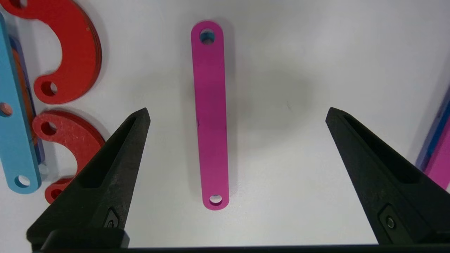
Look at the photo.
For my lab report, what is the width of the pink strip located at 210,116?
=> 2.0 cm
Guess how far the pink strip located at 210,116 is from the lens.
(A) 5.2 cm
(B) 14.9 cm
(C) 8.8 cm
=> (B)
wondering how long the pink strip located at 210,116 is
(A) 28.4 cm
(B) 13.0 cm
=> (B)
